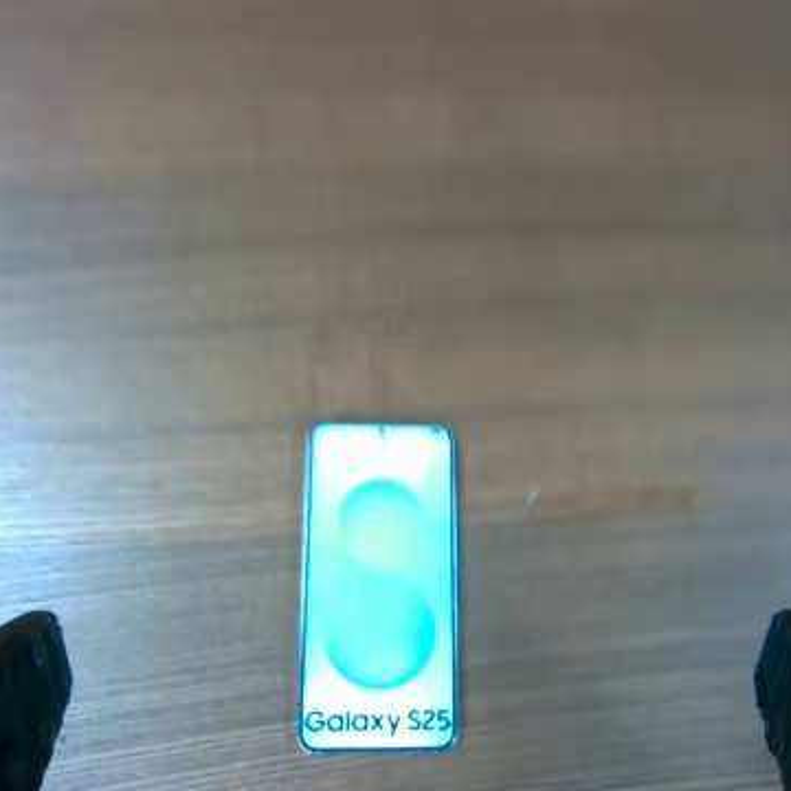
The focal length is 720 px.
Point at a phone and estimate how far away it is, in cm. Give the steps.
Position in the image: (381, 464)
Opposite edges: (302, 587), (458, 587)
Size in pixels = 458 - 302 = 156 px
Physical size ≈ 7.2 cm
Depth = focal length · physical size / size in pixels = 720 · 7.2 / 156 = 33.2 cm
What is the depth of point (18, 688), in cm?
8.3
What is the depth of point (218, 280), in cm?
36.5
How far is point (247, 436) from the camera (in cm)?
34.5
